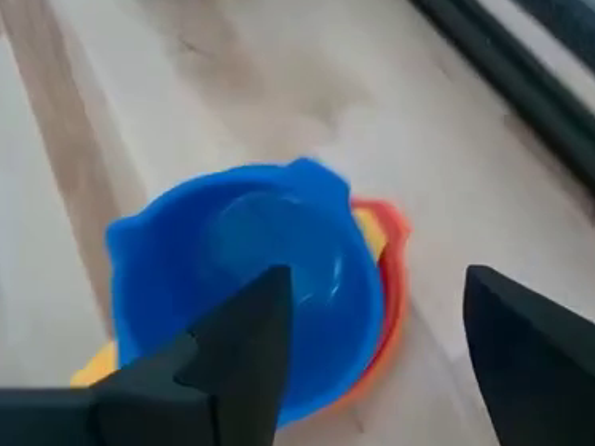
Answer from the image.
Pixel (573, 335) — depth?
[A] 3.4 cm [B] 1.6 cm [C] 7.1 cm
[C] 7.1 cm
Depth to pixel (219, 153), please.
[A] 28.0 cm [B] 13.3 cm [C] 124.5 cm [D] 59.1 cm
[A] 28.0 cm
Which one is more in the foreground, pixel (496, 349) or pixel (412, 204)?
[A] pixel (496, 349) [B] pixel (412, 204)
[A] pixel (496, 349)
Check if pixel (241, 297) is closer to camera than pixel (166, 117).
[A] Yes [B] No
[A] Yes
Depth of pixel (525, 336) from the viewer?
[A] 35.2 cm [B] 7.6 cm [C] 16.4 cm
[B] 7.6 cm
